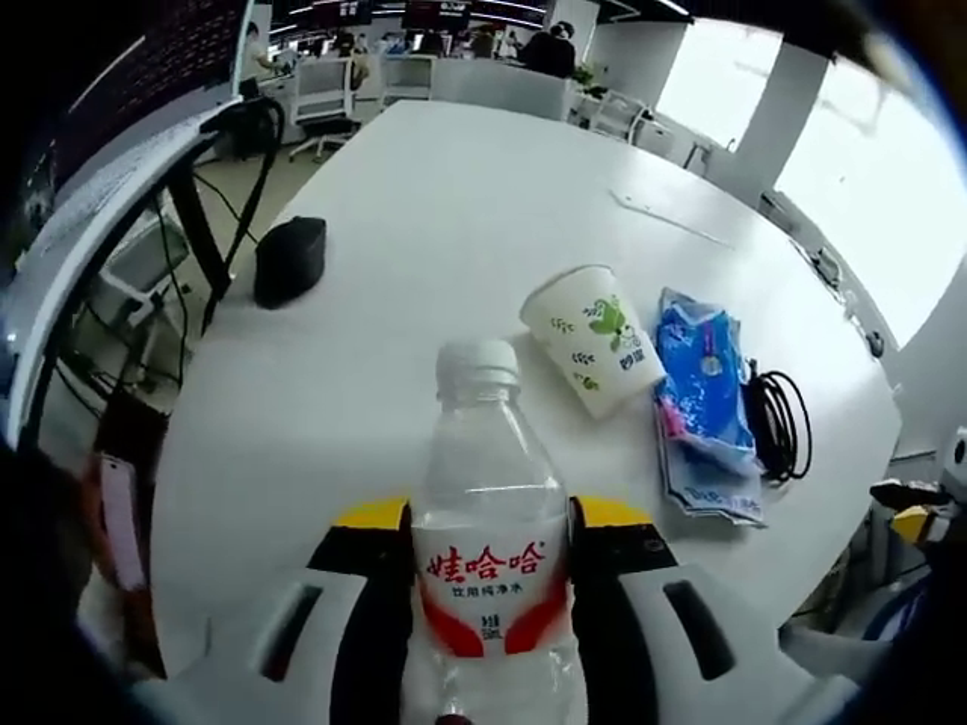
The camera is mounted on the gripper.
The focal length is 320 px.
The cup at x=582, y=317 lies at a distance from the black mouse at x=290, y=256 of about 0.20 metres.
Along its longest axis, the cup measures 0.08 metres.
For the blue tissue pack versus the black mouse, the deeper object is the blue tissue pack.
